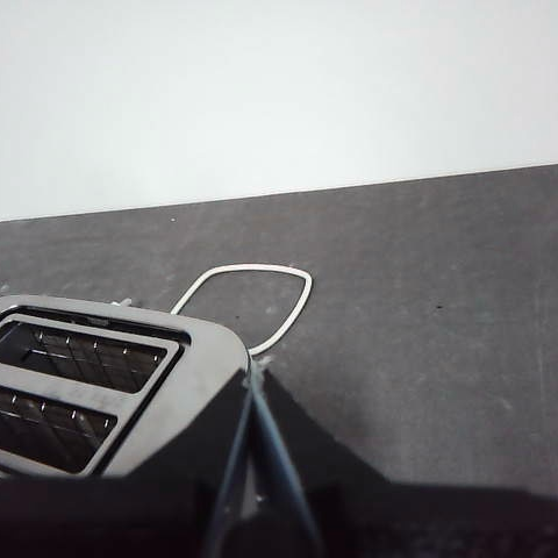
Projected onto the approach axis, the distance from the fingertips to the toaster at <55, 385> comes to 15 centimetres.
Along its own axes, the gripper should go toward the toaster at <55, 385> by 12 centimetres to the left and 10 centimetres down.
